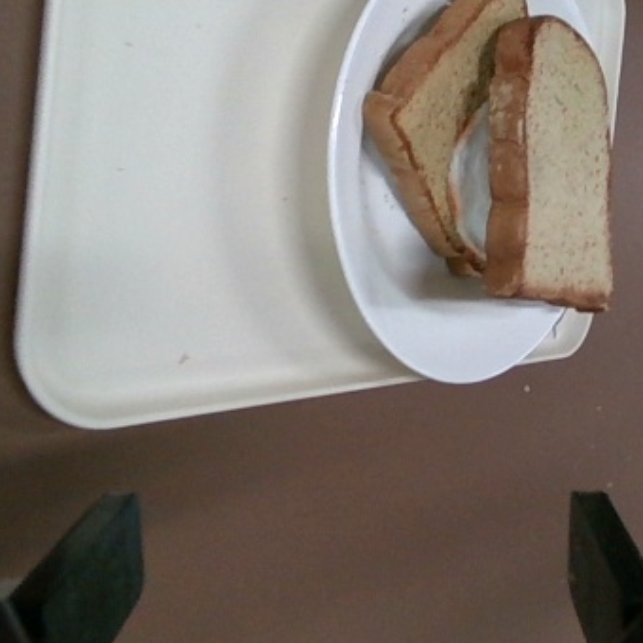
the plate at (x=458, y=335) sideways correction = Right: 1.5 inches.
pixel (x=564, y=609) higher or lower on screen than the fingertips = Lower.
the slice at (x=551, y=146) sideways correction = Right: 3.1 inches.
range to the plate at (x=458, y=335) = 15.4 inches.
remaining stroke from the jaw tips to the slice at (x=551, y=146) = 7.4 inches.
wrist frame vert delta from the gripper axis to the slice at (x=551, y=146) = Up: 3.4 inches.
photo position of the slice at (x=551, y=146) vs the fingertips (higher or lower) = Higher.
